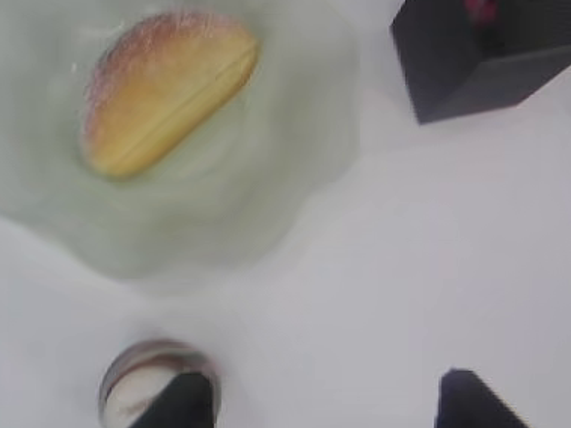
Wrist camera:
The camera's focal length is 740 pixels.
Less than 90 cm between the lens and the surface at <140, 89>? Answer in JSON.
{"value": true}

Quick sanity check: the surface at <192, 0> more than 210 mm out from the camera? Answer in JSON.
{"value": true}

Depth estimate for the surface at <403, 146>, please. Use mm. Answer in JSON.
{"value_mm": 462}

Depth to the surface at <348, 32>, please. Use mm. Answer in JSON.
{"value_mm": 422}

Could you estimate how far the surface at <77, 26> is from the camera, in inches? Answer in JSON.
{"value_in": 17.2}

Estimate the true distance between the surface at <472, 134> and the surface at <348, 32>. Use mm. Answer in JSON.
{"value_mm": 109}

